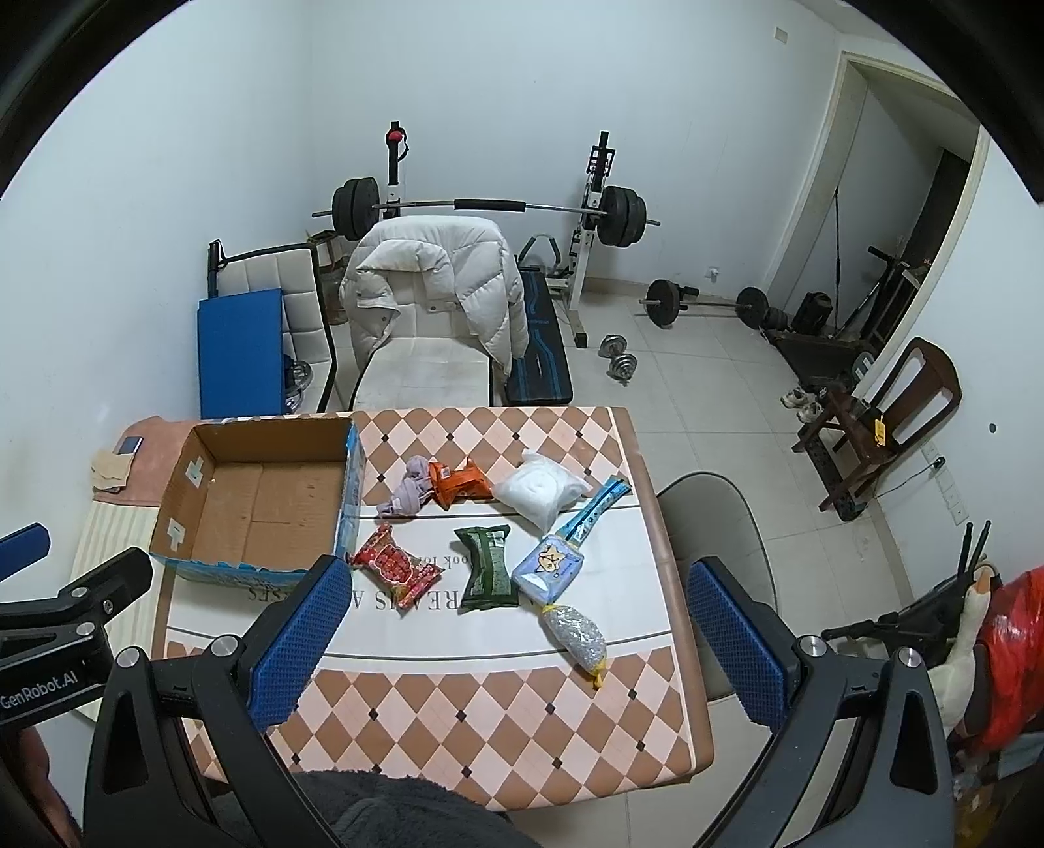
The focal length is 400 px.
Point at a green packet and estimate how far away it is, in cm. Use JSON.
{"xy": [490, 568], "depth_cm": 52.4}
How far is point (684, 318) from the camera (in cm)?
238.8
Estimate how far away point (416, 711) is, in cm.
42.7
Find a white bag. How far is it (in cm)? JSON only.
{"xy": [539, 490], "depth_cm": 60.3}
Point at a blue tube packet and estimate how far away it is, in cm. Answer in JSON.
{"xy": [598, 509], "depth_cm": 61.8}
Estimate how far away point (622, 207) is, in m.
1.584
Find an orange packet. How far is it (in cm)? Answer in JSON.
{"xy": [460, 483], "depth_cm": 61.0}
